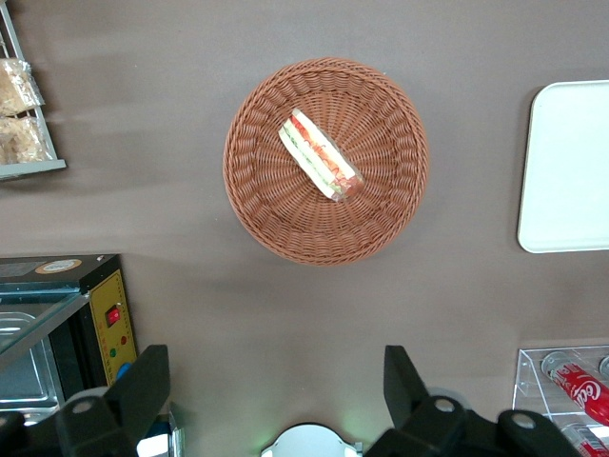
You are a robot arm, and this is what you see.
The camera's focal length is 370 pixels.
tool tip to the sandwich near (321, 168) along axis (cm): 33
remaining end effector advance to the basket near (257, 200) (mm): 424
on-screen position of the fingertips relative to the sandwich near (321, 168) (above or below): below
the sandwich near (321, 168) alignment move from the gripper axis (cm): right: 3 and up: 8
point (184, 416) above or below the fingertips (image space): below
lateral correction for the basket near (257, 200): left
